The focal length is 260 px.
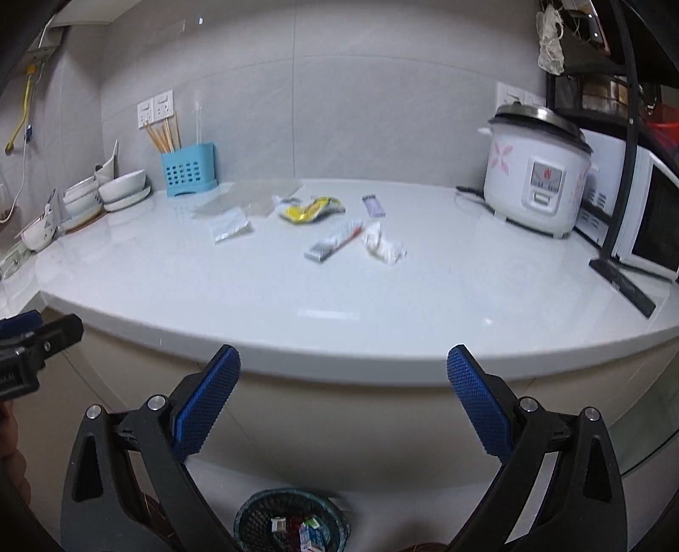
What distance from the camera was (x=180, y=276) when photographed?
27.0cm

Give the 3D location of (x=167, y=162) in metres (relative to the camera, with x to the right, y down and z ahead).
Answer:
(-0.491, -0.315, 0.544)

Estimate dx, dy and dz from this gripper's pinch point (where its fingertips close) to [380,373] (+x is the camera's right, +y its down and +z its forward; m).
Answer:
(0.026, 0.040, 0.068)

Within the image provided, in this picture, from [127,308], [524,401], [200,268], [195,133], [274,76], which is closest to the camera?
[524,401]

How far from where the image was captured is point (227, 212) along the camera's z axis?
1.338 ft

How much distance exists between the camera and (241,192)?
1.835 ft

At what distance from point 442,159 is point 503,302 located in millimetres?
485

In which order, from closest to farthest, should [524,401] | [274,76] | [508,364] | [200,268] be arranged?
[524,401], [508,364], [200,268], [274,76]

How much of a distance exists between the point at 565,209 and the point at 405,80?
0.456m

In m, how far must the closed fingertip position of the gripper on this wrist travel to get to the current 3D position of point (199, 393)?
0.077

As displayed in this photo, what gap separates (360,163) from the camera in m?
0.616

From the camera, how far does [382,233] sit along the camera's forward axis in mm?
368

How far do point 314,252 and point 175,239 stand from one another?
24.6 centimetres

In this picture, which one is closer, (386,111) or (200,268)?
(200,268)

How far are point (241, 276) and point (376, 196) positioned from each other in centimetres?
33.3

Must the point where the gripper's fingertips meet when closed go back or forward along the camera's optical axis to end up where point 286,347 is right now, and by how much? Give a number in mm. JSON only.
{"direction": "forward", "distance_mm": 64}

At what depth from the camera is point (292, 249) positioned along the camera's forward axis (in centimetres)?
32.2

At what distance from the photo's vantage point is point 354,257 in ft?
1.013

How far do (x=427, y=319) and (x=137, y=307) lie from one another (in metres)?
0.299

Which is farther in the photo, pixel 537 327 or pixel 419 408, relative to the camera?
pixel 419 408

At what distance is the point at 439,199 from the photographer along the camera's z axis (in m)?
0.533

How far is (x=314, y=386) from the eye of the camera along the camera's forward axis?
242 mm

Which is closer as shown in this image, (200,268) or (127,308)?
(127,308)

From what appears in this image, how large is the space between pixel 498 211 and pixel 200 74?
2.735 ft

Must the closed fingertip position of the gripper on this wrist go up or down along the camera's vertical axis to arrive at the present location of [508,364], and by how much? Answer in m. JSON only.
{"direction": "down", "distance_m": 0.038}

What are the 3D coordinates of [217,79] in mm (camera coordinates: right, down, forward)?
(-346, -533, 490)

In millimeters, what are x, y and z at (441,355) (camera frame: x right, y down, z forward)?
(73, 60, 186)
